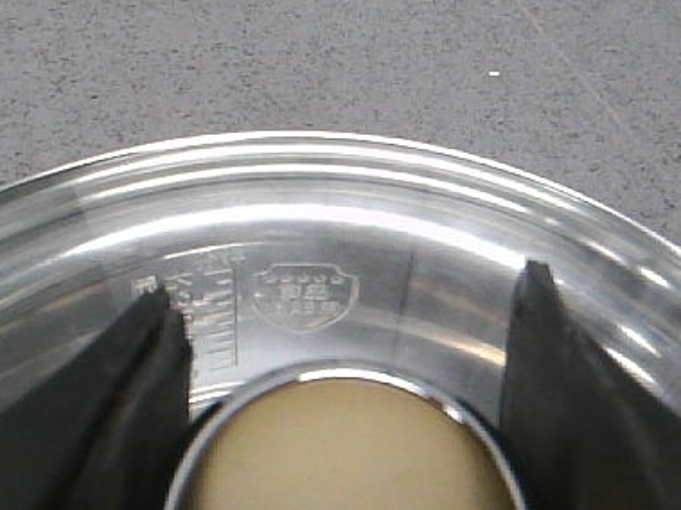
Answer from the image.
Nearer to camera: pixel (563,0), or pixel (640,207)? Pixel (640,207) is the nearer one.
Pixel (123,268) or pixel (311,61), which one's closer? The closer one is pixel (123,268).
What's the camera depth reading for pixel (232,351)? 0.223 meters or so.
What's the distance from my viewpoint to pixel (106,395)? Somewhere near 0.092 meters.
